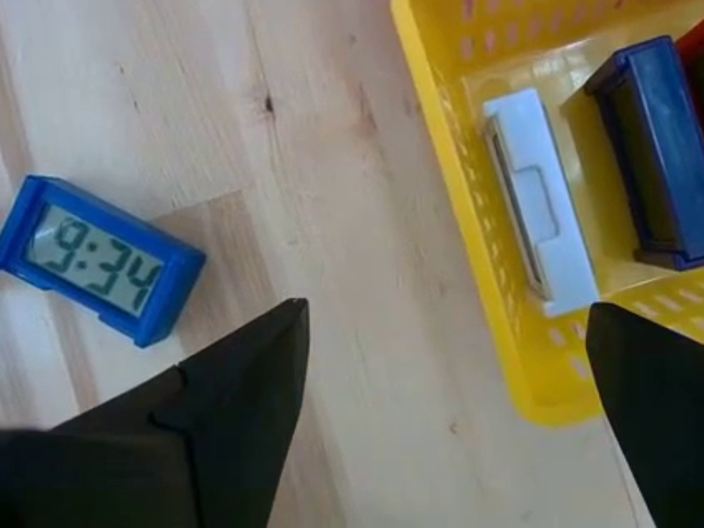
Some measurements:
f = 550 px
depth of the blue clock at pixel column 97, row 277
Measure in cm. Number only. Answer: 18.3
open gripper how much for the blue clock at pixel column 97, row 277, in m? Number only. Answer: 0.034
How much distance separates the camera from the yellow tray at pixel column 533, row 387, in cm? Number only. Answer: 13.1
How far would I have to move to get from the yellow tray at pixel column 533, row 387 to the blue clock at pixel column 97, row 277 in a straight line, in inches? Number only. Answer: 5.7
